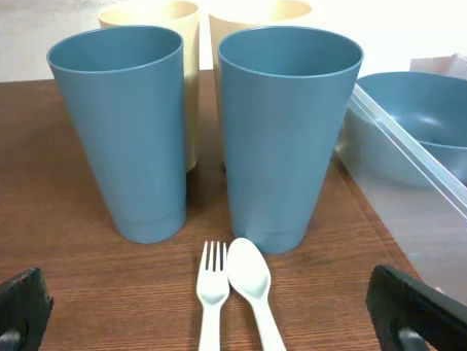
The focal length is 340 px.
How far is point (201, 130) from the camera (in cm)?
44.9
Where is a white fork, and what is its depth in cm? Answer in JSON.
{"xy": [212, 278], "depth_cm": 26.7}
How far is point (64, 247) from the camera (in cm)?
30.2
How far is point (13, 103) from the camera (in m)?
0.529
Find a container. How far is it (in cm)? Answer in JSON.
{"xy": [463, 227], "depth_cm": 20.5}
